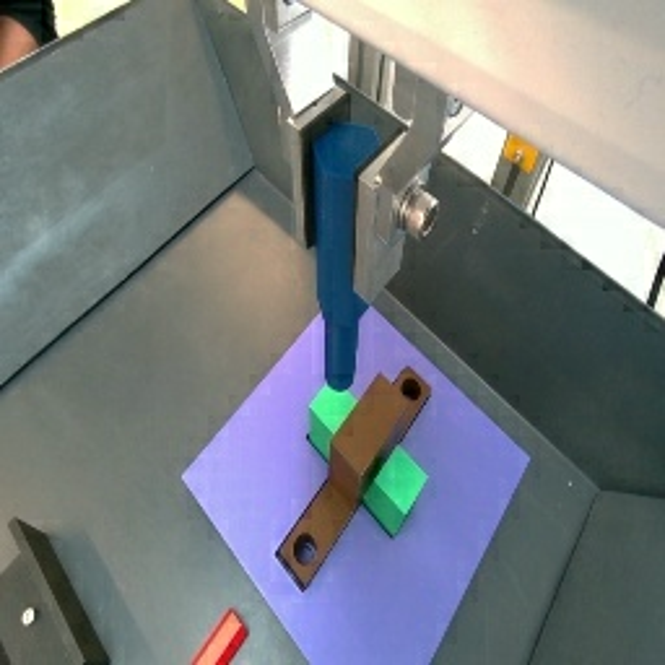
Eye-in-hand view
Query: Please determine whether point [609, 577] is closer to the camera than point [531, 211]. Write 1 for yes and 0 for no.
Result: 1
Query: point [611, 377] further than 20 cm from cam
Write 1 for yes and 0 for no.
Result: 1
Query: Taking depth into account, what's the distance between point [622, 526] and point [622, 487] (cm)?
Result: 3.8
